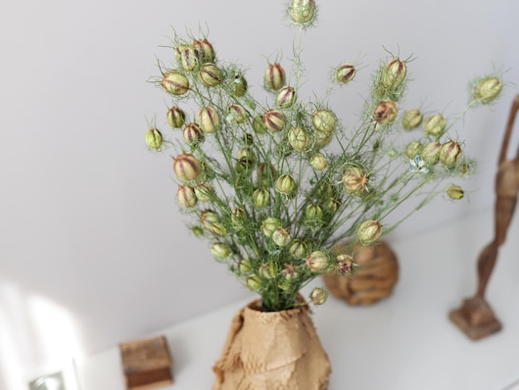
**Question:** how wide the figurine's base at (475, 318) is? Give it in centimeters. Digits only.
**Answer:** 6.1

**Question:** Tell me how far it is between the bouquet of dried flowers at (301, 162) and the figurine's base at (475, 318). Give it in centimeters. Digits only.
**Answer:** 36.0

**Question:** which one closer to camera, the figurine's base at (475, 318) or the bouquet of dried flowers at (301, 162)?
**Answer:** bouquet of dried flowers

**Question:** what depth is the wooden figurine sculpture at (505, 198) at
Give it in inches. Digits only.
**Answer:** 41.5

